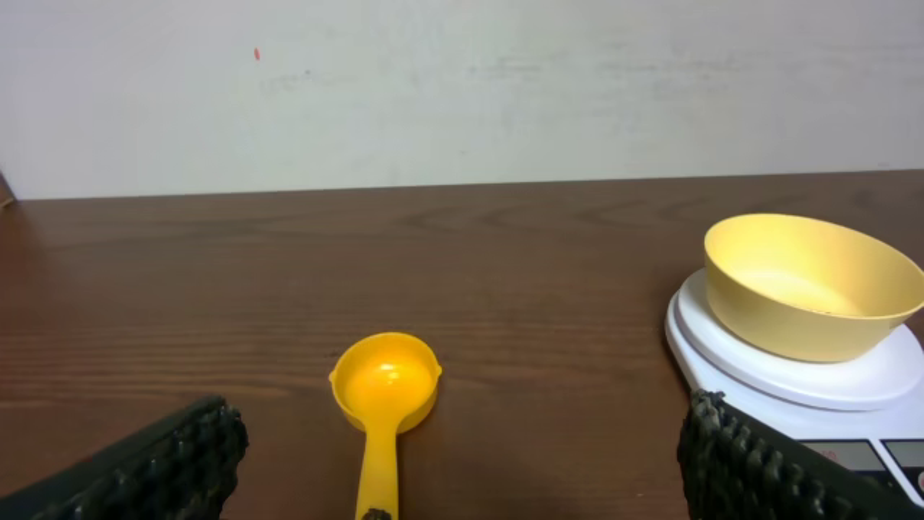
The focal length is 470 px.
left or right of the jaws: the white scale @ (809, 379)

right

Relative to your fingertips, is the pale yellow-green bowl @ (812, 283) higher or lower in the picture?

higher

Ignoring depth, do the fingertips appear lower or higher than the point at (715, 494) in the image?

higher

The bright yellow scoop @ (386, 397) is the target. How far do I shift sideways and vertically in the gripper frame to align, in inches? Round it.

2 left, then 5 down

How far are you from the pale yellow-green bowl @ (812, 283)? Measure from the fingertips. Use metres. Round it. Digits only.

0.34

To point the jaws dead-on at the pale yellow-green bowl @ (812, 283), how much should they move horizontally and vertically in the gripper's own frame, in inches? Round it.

10 right, then 3 down

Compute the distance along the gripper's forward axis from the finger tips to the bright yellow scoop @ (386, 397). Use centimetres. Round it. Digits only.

16

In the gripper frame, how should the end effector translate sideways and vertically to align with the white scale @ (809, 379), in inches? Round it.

8 right, then 4 down

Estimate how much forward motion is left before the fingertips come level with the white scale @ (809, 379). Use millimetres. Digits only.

140

